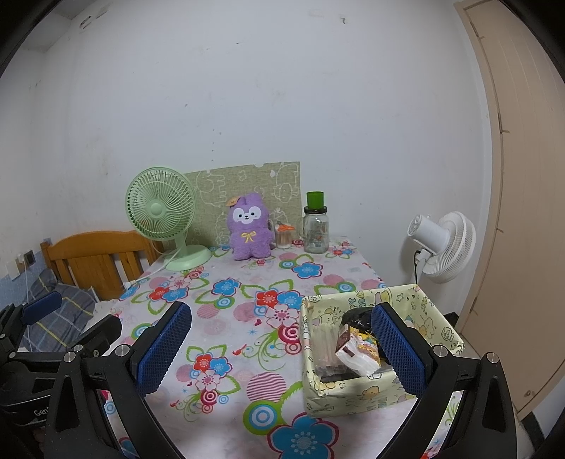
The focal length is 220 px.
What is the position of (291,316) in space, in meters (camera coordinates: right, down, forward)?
(0.021, 0.147, 0.416)

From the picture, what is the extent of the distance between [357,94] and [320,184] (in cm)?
38.8

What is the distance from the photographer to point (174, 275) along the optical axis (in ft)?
1.982

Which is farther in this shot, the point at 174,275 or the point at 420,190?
the point at 420,190

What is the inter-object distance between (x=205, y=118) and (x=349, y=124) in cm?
51.2

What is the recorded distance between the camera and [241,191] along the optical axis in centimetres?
74.7

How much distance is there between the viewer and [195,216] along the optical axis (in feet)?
2.516

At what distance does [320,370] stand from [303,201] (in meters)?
0.621

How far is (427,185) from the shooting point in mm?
757

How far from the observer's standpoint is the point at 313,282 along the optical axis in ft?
1.727

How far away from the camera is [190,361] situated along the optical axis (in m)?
0.310

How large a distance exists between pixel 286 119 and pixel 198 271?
1.890ft

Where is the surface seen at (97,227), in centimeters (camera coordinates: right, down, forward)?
(-84.7, -6.6, 74.3)

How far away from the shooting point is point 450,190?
765 millimetres

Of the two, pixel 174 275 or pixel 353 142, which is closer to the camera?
pixel 174 275

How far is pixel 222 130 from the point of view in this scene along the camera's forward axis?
2.177 ft

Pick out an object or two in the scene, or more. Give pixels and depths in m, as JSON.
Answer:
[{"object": "pale yellow fabric box", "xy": [438, 319], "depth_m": 0.228}]

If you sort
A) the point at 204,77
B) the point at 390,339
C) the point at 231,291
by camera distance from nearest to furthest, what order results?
the point at 390,339, the point at 231,291, the point at 204,77
